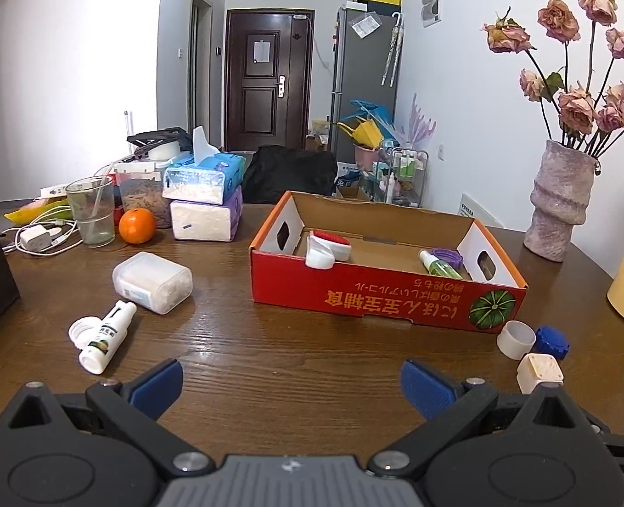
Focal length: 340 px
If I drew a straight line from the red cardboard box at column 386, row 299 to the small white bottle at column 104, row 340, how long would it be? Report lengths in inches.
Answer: Around 11.9 inches, point to point.
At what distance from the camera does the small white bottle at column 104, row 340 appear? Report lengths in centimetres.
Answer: Looks like 28.2 centimetres.
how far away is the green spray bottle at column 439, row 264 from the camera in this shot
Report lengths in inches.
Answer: The depth is 18.6 inches.
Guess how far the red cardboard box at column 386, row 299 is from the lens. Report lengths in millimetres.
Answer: 377 millimetres from the camera.
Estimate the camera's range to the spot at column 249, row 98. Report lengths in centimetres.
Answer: Approximately 436.9 centimetres.
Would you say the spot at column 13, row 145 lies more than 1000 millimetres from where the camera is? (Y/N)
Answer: Y.
